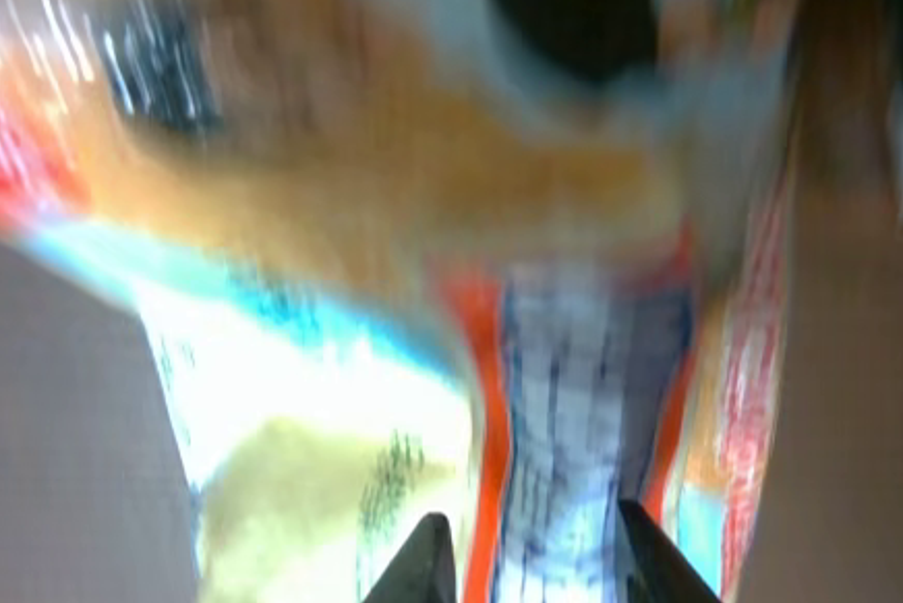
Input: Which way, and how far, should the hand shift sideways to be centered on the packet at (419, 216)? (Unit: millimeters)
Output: Left 18mm.
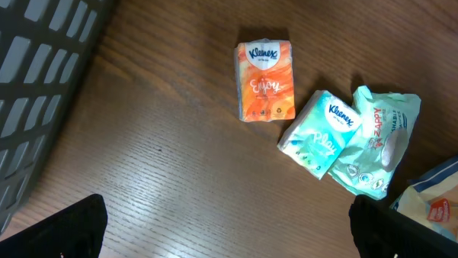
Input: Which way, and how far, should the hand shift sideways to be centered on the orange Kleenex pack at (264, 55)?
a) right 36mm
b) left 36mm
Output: a
